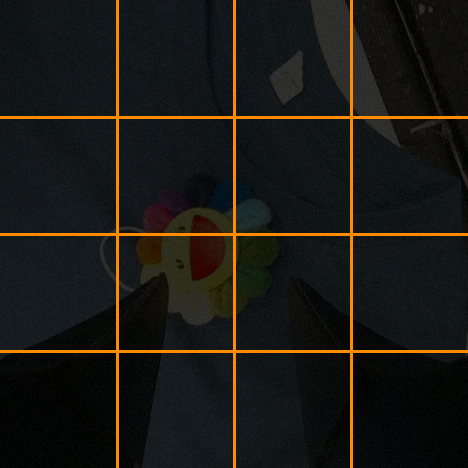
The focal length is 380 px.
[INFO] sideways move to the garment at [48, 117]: 3.9 inches left
